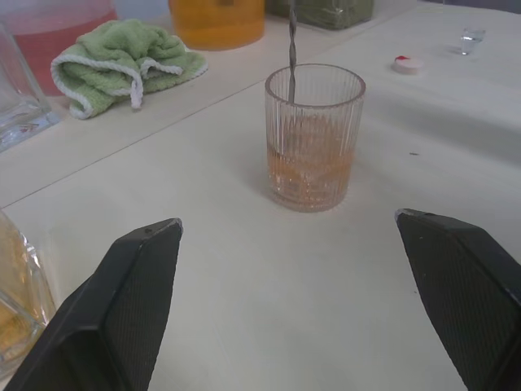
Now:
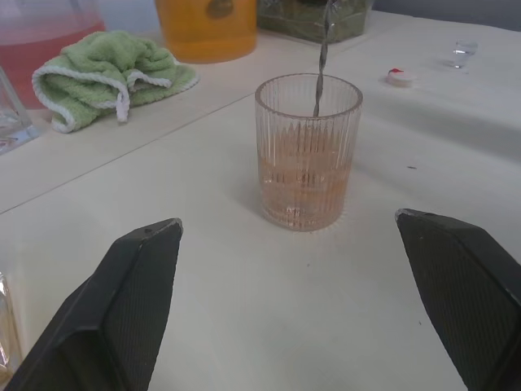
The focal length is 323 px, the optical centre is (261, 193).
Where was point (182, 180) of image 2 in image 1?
[195, 165]
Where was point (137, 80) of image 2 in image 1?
[150, 68]
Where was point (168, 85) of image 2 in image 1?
[180, 73]
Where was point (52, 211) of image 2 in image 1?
[75, 193]
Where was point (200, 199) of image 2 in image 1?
[212, 183]
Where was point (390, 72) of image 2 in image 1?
[396, 60]
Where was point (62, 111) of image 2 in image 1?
[79, 98]
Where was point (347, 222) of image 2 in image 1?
[349, 205]
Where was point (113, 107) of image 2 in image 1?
[128, 95]
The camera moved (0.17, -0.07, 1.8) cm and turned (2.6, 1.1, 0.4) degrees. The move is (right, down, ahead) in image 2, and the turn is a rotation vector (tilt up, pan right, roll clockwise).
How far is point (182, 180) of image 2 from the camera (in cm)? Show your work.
Match in image 1: (195, 165)
Lens distortion: small
With the camera's turn undone = (195, 165) rotated by (-2.6, -1.1, -0.4) degrees = (189, 180)
Parallax in x = 189 − 182 = 7 px, too small to triangulate
Estimated depth ≈ 29.4 cm
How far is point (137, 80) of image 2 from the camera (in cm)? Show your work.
Match in image 1: (150, 68)
Lens distortion: small
With the camera's turn undone = (150, 68) rotated by (-2.6, -1.1, -0.4) degrees = (144, 85)
Parallax in x = 144 − 137 = 7 px, too small to triangulate
Estimated depth ≈ 40.1 cm
